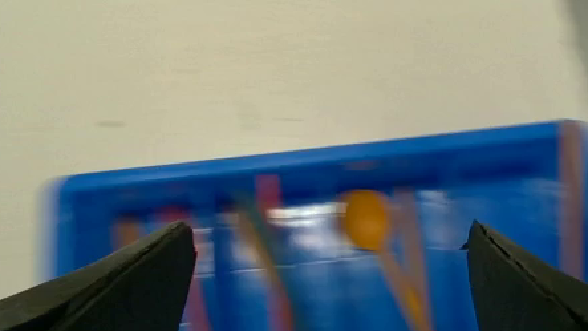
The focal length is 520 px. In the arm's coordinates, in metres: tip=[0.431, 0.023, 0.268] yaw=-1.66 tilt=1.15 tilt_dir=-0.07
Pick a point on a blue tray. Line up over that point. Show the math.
Blue tray: at (494, 177)
Where the gripper would land: (354, 285)
Gap right in the picture ≈ 0.109 m
Gap up in the picture ≈ 0.084 m
Picture right, in the arm's axes = (cos(yaw), sin(yaw)) = (cos(-1.66), sin(-1.66)) = (-0.089, -0.996)
Picture up, in the arm's axes = (-sin(yaw), cos(yaw)) = (0.996, -0.089)
Move = gap right * picture right + gap up * picture up = 0.109 * (-0.089, -0.996) + 0.084 * (0.996, -0.089) = (0.074, -0.116) m
Target = tip + move = (0.431, 0.023) + (0.074, -0.116) = (0.505, -0.093) m
Distance to move = sqrt(0.074^2 + (-0.116)^2) = 0.138 m
Lined up already (within 0.02 m)? 0.138 >= 0.02, so no
